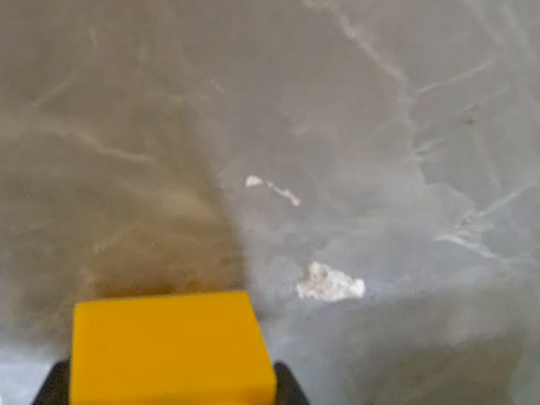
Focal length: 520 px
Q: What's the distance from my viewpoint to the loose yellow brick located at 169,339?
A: About 3.7 in from the camera.
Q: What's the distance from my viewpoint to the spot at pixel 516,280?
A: About 5.2 in from the camera.
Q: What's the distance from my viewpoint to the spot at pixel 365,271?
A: About 4.6 in from the camera.
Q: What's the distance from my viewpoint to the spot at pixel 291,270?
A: About 4.3 in from the camera.
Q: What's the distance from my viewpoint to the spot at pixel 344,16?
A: About 3.5 in from the camera.
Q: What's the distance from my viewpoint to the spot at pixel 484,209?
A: About 4.7 in from the camera.
